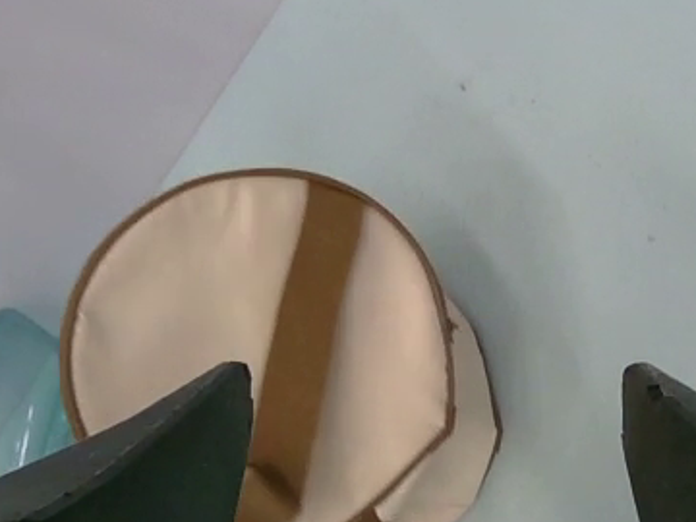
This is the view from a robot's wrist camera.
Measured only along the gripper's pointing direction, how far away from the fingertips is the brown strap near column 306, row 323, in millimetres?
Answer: About 132 millimetres, forward only.
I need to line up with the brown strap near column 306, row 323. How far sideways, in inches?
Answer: My estimate is 2.5 inches to the left.
